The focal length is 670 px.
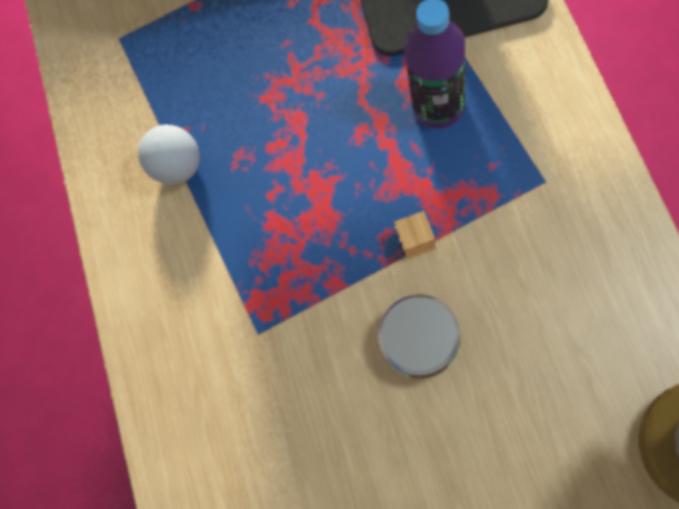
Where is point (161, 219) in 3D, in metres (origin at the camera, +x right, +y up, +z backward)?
(-0.206, 0.040, -0.809)

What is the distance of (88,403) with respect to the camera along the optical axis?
67.32 inches

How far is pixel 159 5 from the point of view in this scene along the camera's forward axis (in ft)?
2.973

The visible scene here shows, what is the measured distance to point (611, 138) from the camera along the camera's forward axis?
74.2 cm

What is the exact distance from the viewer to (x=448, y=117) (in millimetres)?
762

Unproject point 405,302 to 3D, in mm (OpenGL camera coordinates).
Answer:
(69, -50, -690)

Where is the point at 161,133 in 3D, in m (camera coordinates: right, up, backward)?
(-0.194, 0.132, -0.767)

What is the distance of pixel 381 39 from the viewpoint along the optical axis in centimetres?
82.1

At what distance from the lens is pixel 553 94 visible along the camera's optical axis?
2.530 feet

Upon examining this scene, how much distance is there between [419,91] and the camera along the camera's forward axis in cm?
72.0

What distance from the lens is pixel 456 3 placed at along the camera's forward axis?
2.685 feet

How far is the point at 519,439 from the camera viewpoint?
0.659m
